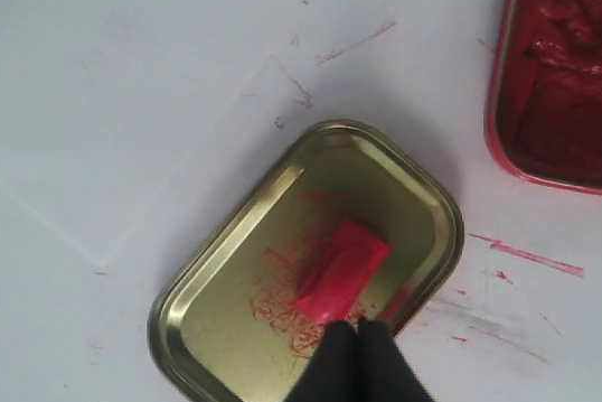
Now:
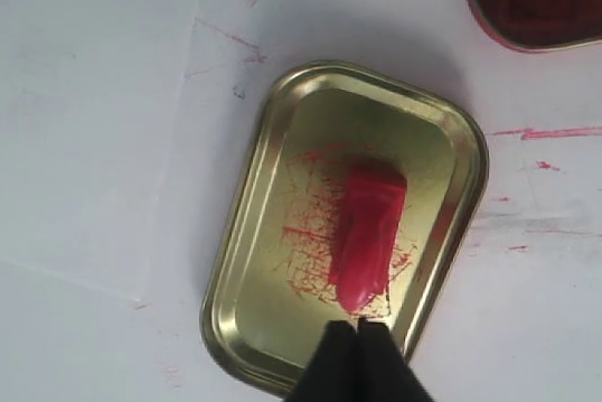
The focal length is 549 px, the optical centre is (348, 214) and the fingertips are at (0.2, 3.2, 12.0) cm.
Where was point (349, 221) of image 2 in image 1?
[334, 254]
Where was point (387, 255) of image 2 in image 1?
[353, 298]
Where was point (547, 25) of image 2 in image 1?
[539, 162]
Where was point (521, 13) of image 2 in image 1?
[521, 148]
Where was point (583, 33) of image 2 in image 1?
[565, 177]
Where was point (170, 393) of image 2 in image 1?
[85, 369]
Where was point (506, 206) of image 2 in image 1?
[461, 299]
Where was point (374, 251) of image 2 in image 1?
[348, 287]
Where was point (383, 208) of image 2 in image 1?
[367, 255]
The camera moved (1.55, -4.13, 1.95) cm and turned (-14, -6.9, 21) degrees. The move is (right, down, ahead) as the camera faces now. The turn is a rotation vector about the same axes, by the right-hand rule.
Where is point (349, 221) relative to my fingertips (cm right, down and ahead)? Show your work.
Match in image 1: (334, 254)
Lens distortion: small
Corrected for the turn = (334, 254) rotated by (14, 6.9, -21) degrees = (390, 112)
Shift in y = 112 - 221 = -109 px
Pixels from centre = 112 - 214 = -102 px
Depth = (focal length * move down - pixels from centre * move ahead) / shift = (549 * (-4.13) - (-102) * 1.95) / (-109) = (-2267.37 - (-198.9)) / (-109) = -2068.47 / (-109) = 19.0 cm
Right of the camera = (x - centre x) * depth / focal length = (349 - 348) * 19.0 / 549 = 0.0 cm
Down from the camera = (y - centre y) * depth / focal length = (221 - 214) * 19.0 / 549 = 0.2 cm
From the fingertips = (right, down, depth) - fingertips = (0.0, 0.2, 19.0) - (0.2, 3.2, 12.0) = (-0.2, -3.0, 7.0) cm
Between the fingers? no
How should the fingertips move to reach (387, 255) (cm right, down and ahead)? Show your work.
Match in image 1: (353, 298)
Lens distortion: small
Corrected for the turn = (353, 298) rotated by (14, 6.9, -21) degrees = (424, 147)
Shift in y = 147 - 255 = -108 px
Pixels from centre = 147 - 214 = -67 px
Depth = (focal length * move down - pixels from centre * move ahead) / shift = (549 * (-4.13) - (-67) * 1.95) / (-108) = (-2267.37 - (-130.65)) / (-108) = -2136.72 / (-108) = 19.8 cm
Right of the camera = (x - centre x) * depth / focal length = (387 - 348) * 19.8 / 549 = 1.4 cm
Down from the camera = (y - centre y) * depth / focal length = (255 - 214) * 19.8 / 549 = 1.5 cm
From the fingertips = (right, down, depth) - fingertips = (1.4, 1.5, 19.8) - (0.2, 3.2, 12.0) = (1.2, -1.7, 7.8) cm
Between the fingers? no
